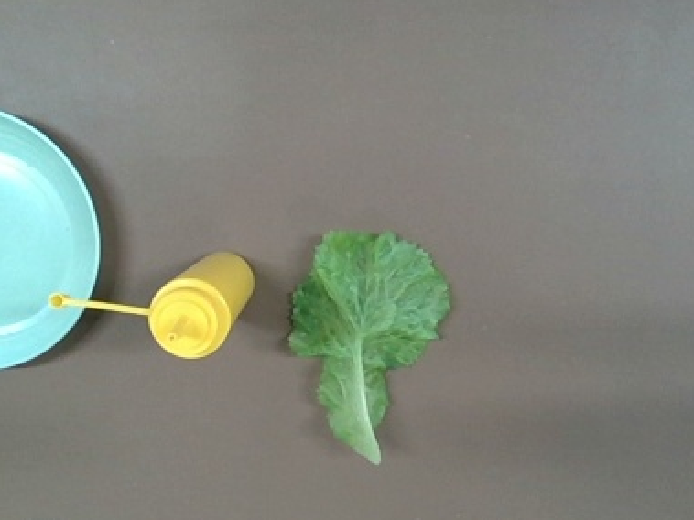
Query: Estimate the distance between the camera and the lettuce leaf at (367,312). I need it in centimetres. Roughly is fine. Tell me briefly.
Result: The camera is 53 centimeters from the lettuce leaf at (367,312).
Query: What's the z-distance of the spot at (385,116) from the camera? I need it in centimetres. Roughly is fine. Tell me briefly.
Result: The spot at (385,116) sits about 53 centimeters away.
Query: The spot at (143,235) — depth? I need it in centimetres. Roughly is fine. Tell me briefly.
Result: Roughly 54 centimeters.
